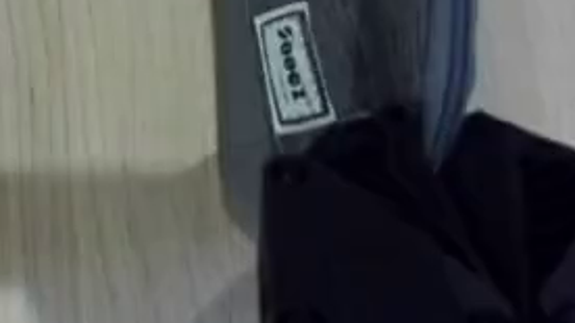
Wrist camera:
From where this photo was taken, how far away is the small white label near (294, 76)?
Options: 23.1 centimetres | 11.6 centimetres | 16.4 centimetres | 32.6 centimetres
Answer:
23.1 centimetres
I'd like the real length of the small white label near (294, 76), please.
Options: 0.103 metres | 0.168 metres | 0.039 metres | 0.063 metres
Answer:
0.039 metres
